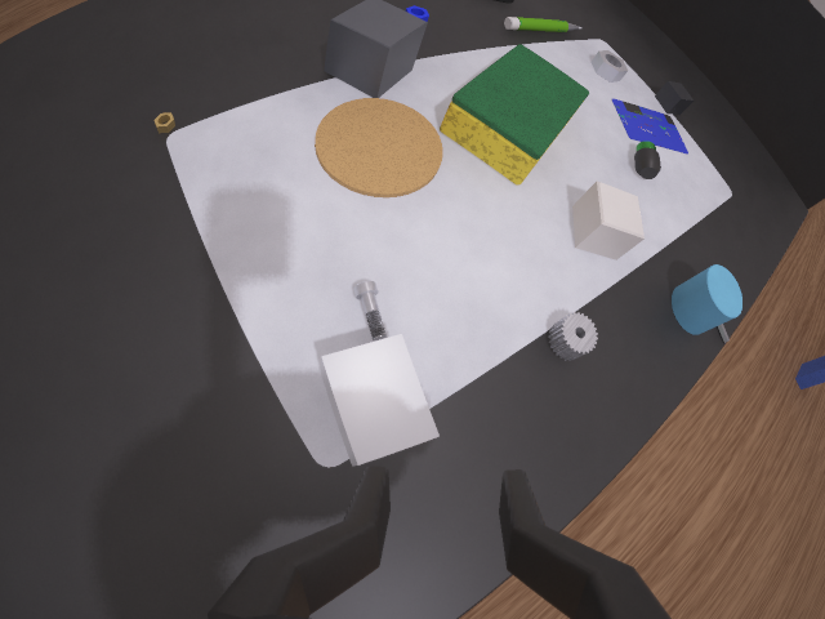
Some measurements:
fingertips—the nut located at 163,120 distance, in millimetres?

288 millimetres

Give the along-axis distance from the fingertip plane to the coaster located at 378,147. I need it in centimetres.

17.5 centimetres

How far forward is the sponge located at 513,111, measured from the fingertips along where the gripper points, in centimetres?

18.6 centimetres

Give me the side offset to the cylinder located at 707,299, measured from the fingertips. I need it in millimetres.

right: 181 millimetres

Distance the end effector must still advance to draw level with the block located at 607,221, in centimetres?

15.8 centimetres

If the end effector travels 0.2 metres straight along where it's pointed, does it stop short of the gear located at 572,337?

no

